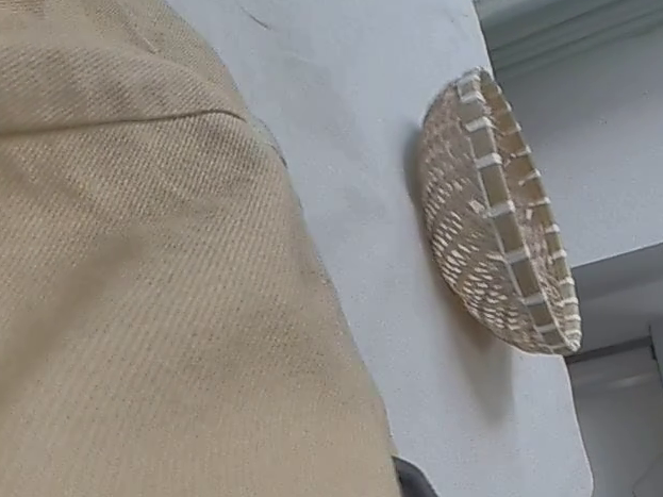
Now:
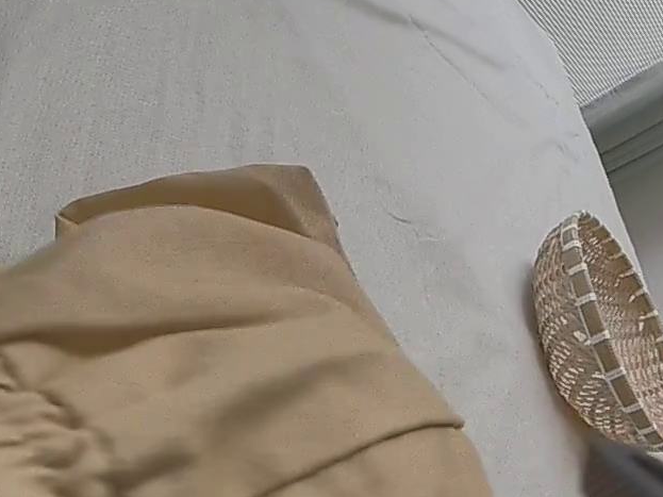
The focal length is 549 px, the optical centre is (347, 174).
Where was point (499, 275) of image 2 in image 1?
[380, 124]
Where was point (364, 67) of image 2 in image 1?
out of view
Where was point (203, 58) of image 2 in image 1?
out of view
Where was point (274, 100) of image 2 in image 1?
out of view
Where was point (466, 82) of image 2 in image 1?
out of view
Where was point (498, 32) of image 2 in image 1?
out of view
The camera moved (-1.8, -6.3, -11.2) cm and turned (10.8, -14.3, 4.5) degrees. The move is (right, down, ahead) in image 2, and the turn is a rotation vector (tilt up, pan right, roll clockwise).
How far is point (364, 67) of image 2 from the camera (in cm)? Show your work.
Same point in image 1: out of view, so can't triangulate
Depth ≈ 51.1 cm
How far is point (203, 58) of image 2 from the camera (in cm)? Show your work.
Same point in image 1: out of view, so can't triangulate
Depth ≈ 34.8 cm
